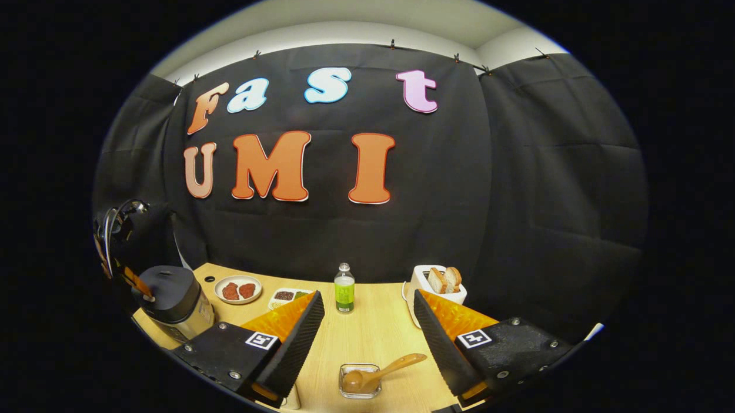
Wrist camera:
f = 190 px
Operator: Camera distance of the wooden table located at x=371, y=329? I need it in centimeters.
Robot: 44.1
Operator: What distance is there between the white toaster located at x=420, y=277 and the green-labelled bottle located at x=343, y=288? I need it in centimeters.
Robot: 22.9
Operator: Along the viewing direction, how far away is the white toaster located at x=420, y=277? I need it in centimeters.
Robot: 51.0
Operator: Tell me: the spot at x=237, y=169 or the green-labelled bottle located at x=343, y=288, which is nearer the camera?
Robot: green-labelled bottle located at x=343, y=288
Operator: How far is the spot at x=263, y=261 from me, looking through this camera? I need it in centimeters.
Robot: 73.8
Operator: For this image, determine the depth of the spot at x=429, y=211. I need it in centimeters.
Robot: 74.7
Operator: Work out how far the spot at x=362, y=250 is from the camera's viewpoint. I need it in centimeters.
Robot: 75.4
